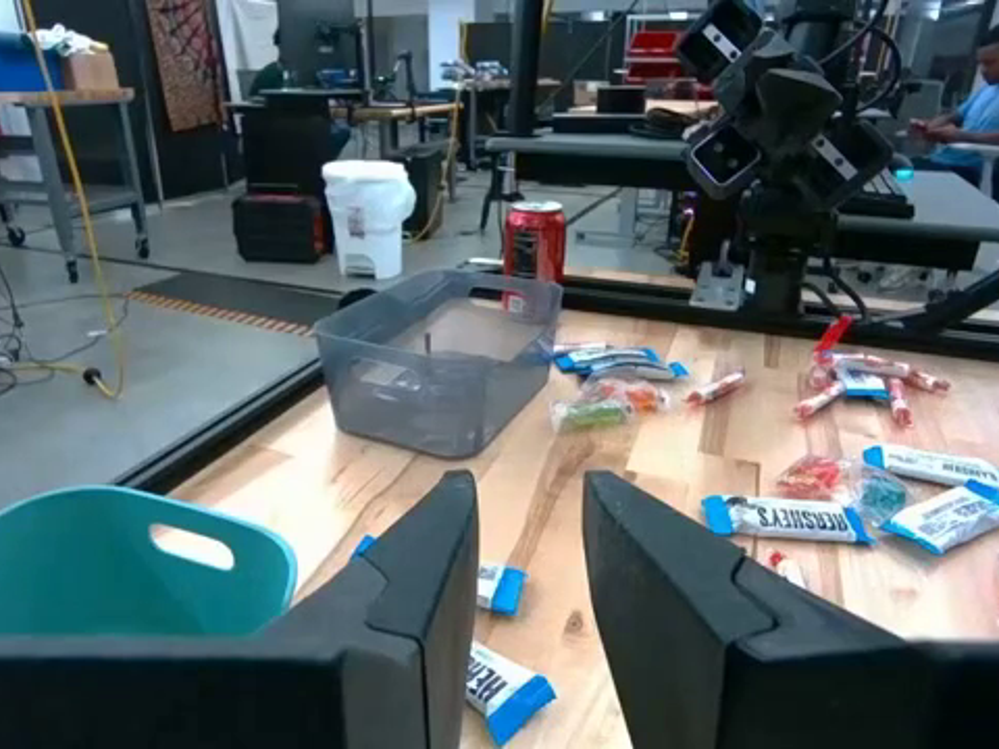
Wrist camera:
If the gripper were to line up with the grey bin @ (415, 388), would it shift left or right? left
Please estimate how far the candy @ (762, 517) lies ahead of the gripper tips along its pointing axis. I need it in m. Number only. 0.253
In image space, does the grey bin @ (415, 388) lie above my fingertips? yes
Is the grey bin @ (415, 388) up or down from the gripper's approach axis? down
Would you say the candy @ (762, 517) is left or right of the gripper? right
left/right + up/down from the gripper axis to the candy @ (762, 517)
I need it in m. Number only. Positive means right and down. 0.163, 0.158
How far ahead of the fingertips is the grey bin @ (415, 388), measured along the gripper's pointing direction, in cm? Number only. 33.8
